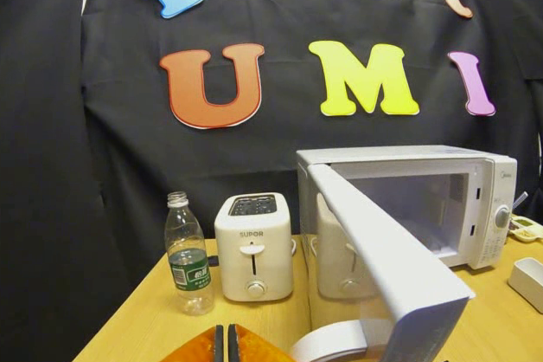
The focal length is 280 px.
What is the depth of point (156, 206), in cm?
79.3
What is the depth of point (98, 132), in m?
0.702
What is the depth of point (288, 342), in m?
0.323
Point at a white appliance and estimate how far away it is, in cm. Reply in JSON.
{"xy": [253, 217], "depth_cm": 41.7}
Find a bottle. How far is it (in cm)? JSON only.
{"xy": [184, 237], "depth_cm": 37.4}
